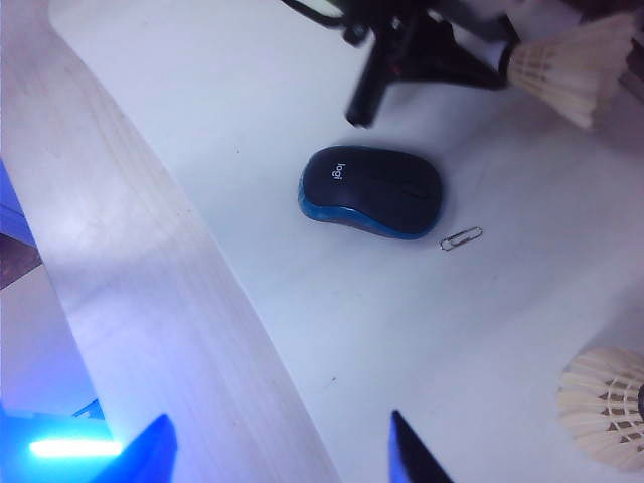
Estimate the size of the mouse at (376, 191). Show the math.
Actual size ≈ 9.4 cm
Edges: (300, 178), (441, 202)
Size in pixels = sqrt((441 - 300)^2 + (202 - 178)^2) = 143 px
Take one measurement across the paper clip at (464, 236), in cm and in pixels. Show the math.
Actual size ≈ 2.9 cm
Edges: (440, 247), (481, 229)
Size in pixels = sqrt((481 - 440)^2 + (247 - 229)^2) = 45 px
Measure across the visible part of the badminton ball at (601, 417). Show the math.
Actual size ≈ 5.9 cm
Edges: (601, 348), (601, 461)
Size in pixels = 461 - 348 = 113 px
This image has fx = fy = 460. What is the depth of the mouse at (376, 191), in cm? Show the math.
Distance from the camera = focal length * actual size / size in pixels = 460 * 9.4 / 143 = 30.2 cm
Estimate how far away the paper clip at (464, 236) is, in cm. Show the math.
Distance from the camera = focal length * actual size / size in pixels = 460 * 2.9 / 45 = 29.6 cm
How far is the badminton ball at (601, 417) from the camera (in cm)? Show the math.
Distance from the camera = focal length * actual size / size in pixels = 460 * 5.9 / 113 = 24.0 cm
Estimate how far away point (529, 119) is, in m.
0.322
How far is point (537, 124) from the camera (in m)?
0.319
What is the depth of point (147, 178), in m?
0.430
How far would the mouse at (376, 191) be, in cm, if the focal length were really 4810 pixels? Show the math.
Distance from the camera = focal length * actual size / size in pixels = 4810 * 9.4 / 143 = 316.2 cm
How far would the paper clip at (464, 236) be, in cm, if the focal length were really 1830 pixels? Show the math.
Distance from the camera = focal length * actual size / size in pixels = 1830 * 2.9 / 45 = 117.9 cm
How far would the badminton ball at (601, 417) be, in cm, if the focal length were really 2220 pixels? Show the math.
Distance from the camera = focal length * actual size / size in pixels = 2220 * 5.9 / 113 = 115.9 cm
